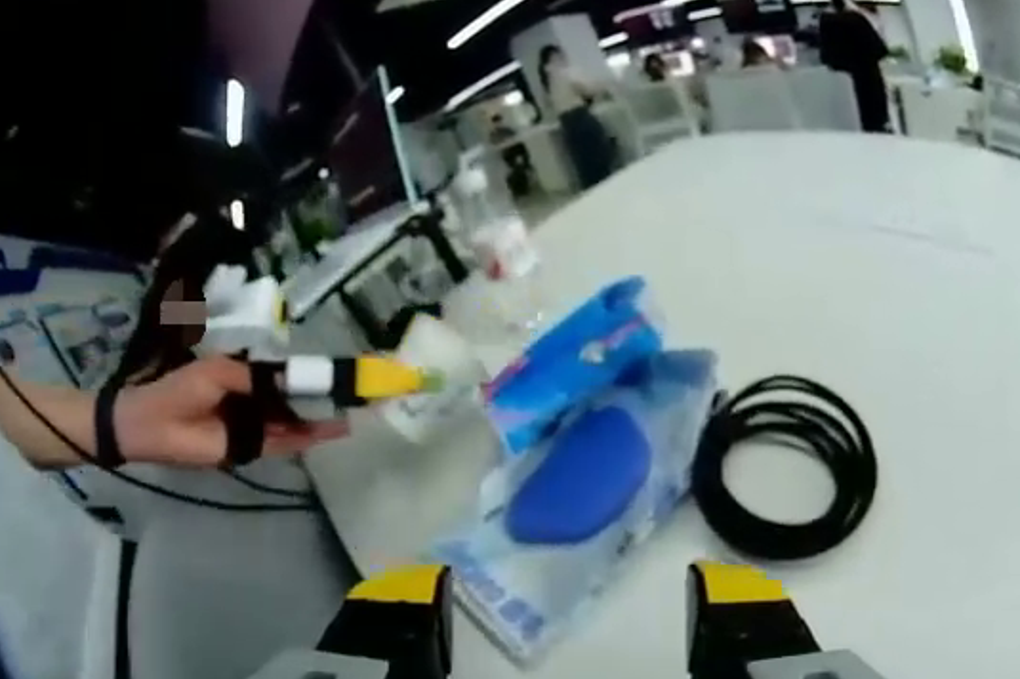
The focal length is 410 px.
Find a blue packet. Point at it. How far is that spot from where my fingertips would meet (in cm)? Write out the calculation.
Where the fingertips would meet: pixel (590, 551), depth ≈ 12.8 cm
Blue packet: pixel (607, 334), depth ≈ 26.9 cm
Ahead = object depth - fingertip depth = 26.9 - 12.8 = 14.1 cm
Right of the fingertips ≈ 2.3 cm
Down from the fingertips ≈ -9.0 cm
Distance = √(ahead² + right² + down²) = √(14.1² + 2.3² + (-9.0)²) = 16.9 cm
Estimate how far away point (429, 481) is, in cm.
31.0
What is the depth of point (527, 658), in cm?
17.6
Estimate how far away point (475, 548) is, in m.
0.231
